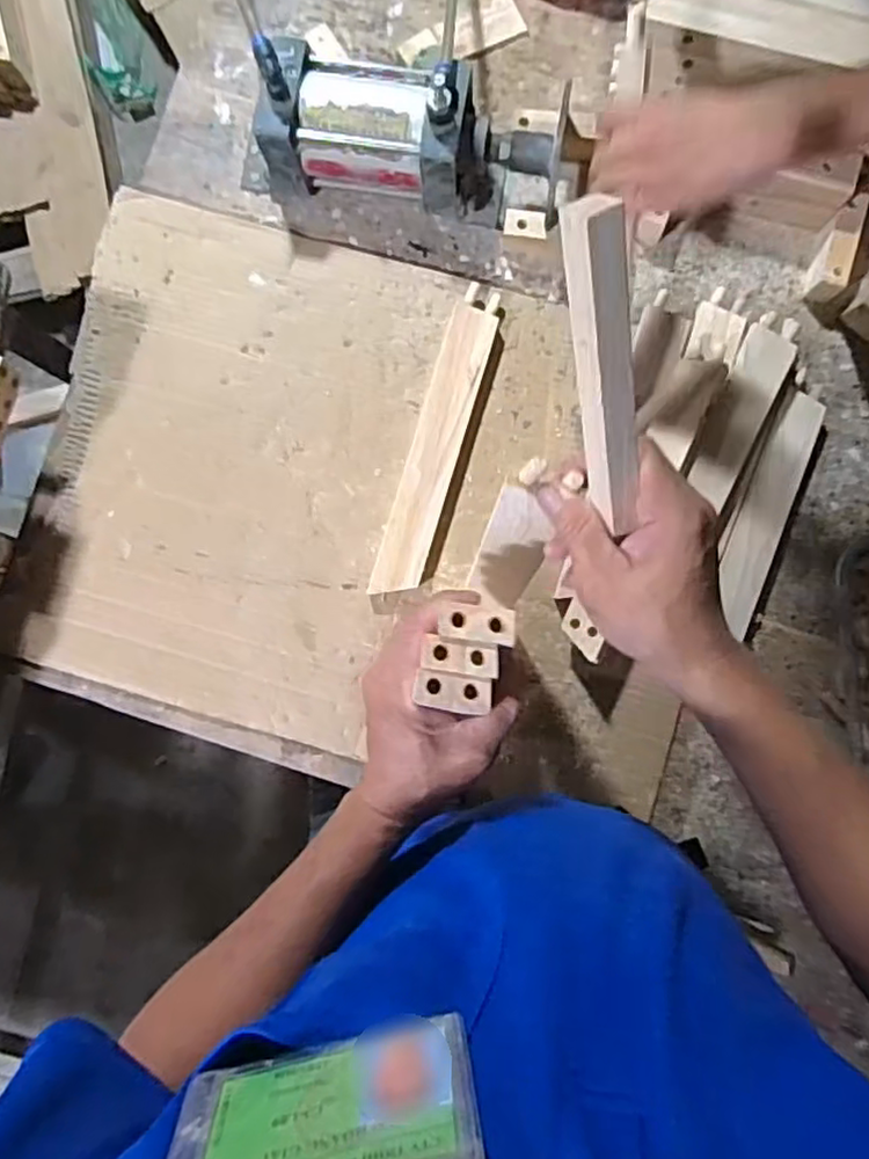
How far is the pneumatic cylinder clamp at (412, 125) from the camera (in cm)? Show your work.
Edge pixels: (253, 116), (570, 160)
Physical size ≈ 30.0 cm
Size in pixels = √((570 - 253)² + (160 - 116)²) = 320 px
Focal length ≈ 750 px
Distance = focal length × physical size / size in pixels = 750 × 30.0 / 320 = 70.3 cm
